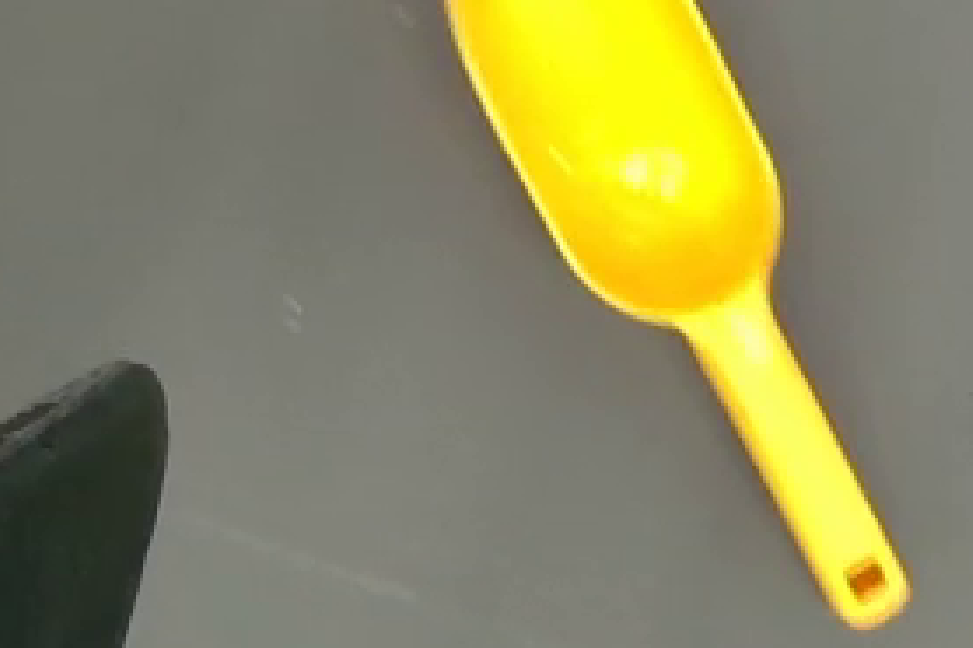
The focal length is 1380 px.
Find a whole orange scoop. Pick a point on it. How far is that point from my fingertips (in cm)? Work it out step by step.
Where the fingertips would meet: at (571, 381), depth ≈ 14.9 cm
Whole orange scoop: at (624, 113), depth ≈ 34.5 cm
Ahead = object depth - fingertip depth = 34.5 - 14.9 = 19.6 cm
Right of the fingertips ≈ 0.9 cm
Down from the fingertips ≈ -4.0 cm
Distance = √(ahead² + right² + down²) = √(19.6² + 0.9² + (-4.0)²) = 20.0 cm
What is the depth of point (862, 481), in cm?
41.6
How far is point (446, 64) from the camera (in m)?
0.38
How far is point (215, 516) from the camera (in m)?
0.36
